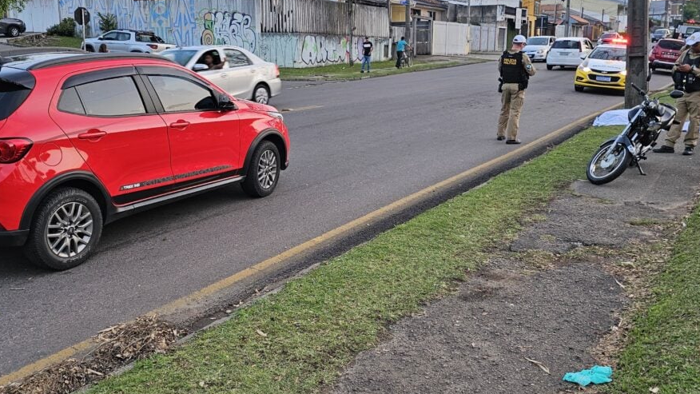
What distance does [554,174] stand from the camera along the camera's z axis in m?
8.72

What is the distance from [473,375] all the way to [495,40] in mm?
58326

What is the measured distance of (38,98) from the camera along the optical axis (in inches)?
203

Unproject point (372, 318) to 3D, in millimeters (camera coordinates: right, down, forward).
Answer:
(148, 792, 4326)

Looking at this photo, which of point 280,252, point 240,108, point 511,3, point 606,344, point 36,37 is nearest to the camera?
point 606,344

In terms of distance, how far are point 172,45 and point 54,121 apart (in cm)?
2789

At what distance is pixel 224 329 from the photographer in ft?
13.5

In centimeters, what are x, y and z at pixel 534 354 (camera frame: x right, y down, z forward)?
(111, 94, 400)

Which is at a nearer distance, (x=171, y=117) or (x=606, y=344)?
(x=606, y=344)

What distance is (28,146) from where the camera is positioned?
16.2 ft

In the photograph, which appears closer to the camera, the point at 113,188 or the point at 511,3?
the point at 113,188

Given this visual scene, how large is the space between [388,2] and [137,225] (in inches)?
1328

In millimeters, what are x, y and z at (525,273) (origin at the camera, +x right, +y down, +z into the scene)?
(1403, 611, 5299)

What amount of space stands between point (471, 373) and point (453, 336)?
1.50ft

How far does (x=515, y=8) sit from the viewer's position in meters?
65.3

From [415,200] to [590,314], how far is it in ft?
10.7

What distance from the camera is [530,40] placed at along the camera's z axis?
4043cm

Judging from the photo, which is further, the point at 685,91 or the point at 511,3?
the point at 511,3

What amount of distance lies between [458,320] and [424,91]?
56.7ft

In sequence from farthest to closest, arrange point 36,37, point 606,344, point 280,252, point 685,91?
point 36,37 > point 685,91 > point 280,252 > point 606,344

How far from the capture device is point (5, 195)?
4828 mm

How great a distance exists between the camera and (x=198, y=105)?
21.7 ft

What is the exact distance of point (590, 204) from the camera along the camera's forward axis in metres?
7.47
